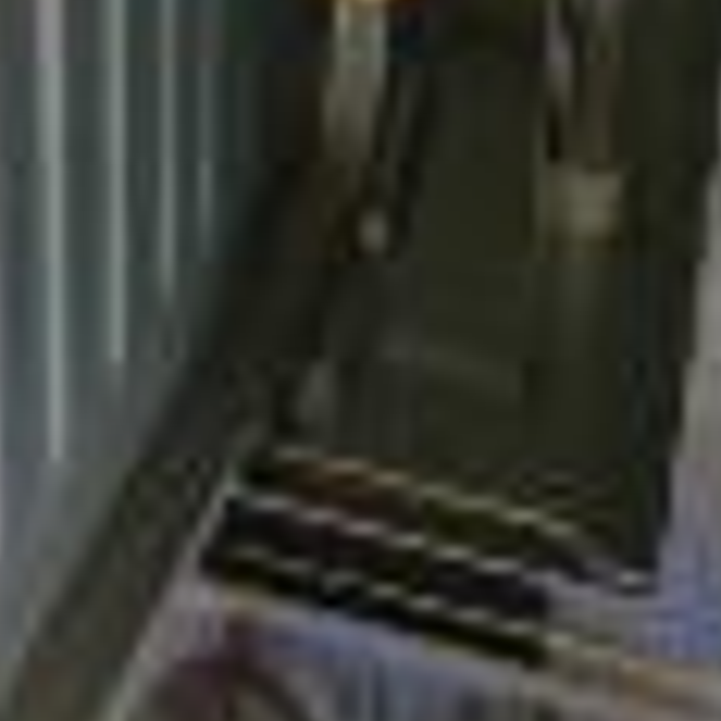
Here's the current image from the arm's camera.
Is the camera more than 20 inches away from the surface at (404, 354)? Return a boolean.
False
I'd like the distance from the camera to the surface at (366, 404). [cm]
It's roughly 32.2 centimetres from the lens.
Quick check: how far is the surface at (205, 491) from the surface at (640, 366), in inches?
About 4.4 inches apart.
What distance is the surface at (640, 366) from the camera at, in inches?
It's roughly 13.4 inches from the lens.
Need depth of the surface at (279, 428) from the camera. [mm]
That's 310 millimetres.
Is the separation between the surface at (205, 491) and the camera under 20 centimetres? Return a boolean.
False
